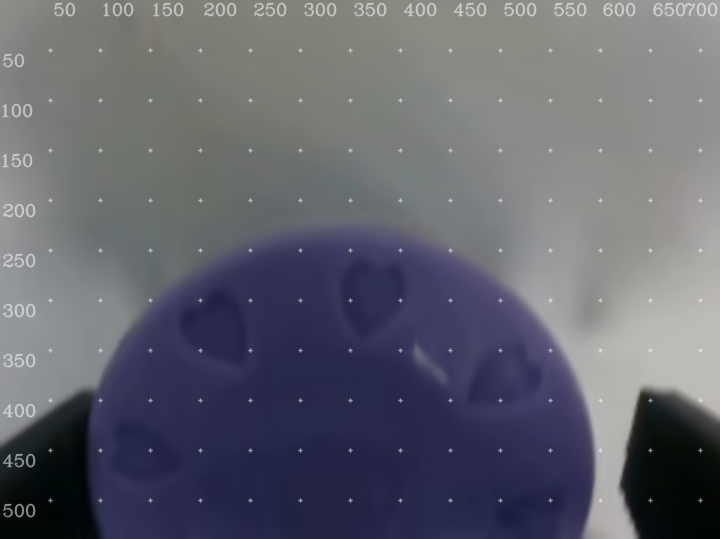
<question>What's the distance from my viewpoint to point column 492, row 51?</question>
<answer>14.5 centimetres</answer>
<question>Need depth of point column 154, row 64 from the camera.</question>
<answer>14.9 centimetres</answer>
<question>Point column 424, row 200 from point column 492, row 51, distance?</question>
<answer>3.4 centimetres</answer>
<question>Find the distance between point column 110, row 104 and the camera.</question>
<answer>15.1 centimetres</answer>
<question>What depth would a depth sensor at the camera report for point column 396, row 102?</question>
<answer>14.8 centimetres</answer>
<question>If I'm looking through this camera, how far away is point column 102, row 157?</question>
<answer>15.3 centimetres</answer>
